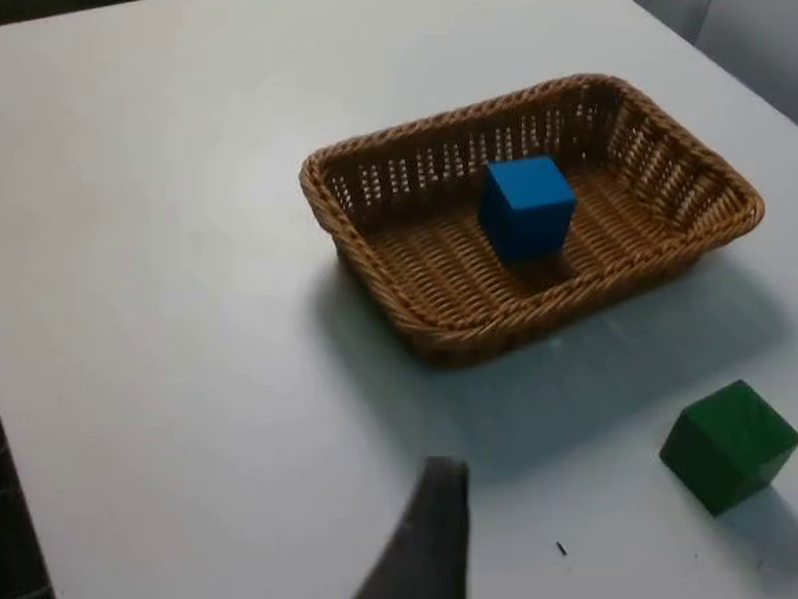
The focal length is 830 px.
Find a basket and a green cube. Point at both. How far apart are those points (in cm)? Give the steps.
Basket: at (400, 302), depth ≈ 49.4 cm
Green cube: at (730, 444), depth ≈ 46.9 cm
Gap in the image plane ≈ 20.0 cm
Depth gap = 49.4 − 46.9 = 2.5 cm
Straight-line distance = √(gap in the image plane² + depth gap²) = √(20.0² + 2.5²) = 20.2 cm
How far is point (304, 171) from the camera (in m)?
0.574
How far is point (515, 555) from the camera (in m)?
0.466
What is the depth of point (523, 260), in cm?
61.1
